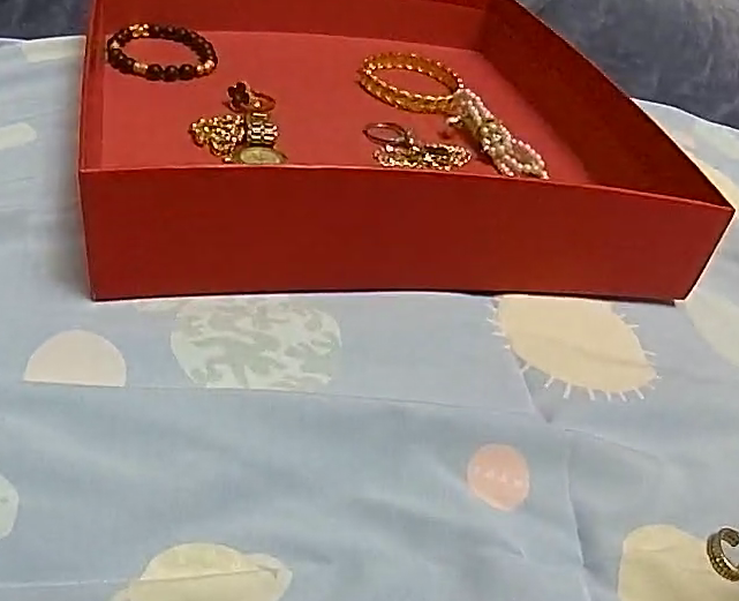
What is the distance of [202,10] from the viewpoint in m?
0.386

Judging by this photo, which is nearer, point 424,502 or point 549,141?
point 424,502

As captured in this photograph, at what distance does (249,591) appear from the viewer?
15.5cm

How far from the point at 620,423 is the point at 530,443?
0.133 ft

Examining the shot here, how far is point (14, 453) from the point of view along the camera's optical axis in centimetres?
16.3

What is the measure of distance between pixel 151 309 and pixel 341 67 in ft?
0.732

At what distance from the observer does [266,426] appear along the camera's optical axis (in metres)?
0.190

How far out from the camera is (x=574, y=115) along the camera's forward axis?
361 mm

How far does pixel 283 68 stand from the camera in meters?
0.372

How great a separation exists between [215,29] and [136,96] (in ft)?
0.323

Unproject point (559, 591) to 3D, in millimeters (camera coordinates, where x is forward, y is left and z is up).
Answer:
(176, -54, -74)

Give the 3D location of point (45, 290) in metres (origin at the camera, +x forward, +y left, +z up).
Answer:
(0.213, 0.102, 0.006)

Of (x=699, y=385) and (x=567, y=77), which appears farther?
(x=567, y=77)

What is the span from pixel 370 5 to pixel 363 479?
12.64 inches

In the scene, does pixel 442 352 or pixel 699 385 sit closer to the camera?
pixel 442 352

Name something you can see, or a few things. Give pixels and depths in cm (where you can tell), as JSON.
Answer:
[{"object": "watch", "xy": [255, 135], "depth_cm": 30.3}, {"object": "gold bracelet", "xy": [411, 80]}, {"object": "dark bead bracelet", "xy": [163, 51]}, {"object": "red tray", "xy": [382, 233], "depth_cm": 22.8}]

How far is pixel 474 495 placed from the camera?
192 mm

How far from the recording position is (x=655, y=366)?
25.9 cm
